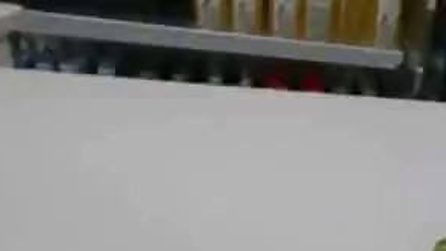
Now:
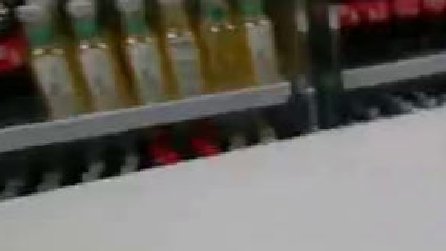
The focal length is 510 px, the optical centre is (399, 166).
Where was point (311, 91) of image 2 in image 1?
[420, 66]
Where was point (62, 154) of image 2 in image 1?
[191, 61]
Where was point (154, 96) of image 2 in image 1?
[283, 31]
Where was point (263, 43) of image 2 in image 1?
[390, 11]
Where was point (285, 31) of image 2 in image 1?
[412, 5]
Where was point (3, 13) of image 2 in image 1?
out of view
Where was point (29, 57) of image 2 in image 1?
out of view
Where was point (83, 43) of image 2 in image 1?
out of view
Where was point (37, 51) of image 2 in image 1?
out of view
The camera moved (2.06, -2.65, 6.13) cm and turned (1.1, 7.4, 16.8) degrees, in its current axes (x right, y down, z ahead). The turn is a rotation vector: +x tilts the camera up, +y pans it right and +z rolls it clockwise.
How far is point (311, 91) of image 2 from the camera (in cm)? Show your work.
Match in image 1: (420, 66)
Lens distortion: small
Corrected for the turn = (420, 66) rotated by (-1.1, -7.4, -16.8) degrees = (326, 83)
Disparity in x = 326 - 311 = 15 px
Pixels from centre = 326 - 399 = -73 px
Depth = (focal length * move right - pixels from centre * move ahead) / disparity = (510 * 2.06 - (-73) * 6.13) / 15 = (1050.6 - (-447.49)) / 15 = 1498.09 / 15 = 99.9 cm
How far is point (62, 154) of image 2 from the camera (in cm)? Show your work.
Match in image 1: (191, 61)
Lens distortion: small
Corrected for the turn = (191, 61) rotated by (-1.1, -7.4, -16.8) degrees = (89, 143)
Disparity in x = 89 - 62 = 27 px
Pixels from centre = 89 - 399 = -310 px
Depth = (focal length * move right - pixels from centre * move ahead) / disparity = (510 * 2.06 - (-310) * 6.13) / 27 = (1050.6 - (-1900.3)) / 27 = 2950.9 / 27 = 109.3 cm
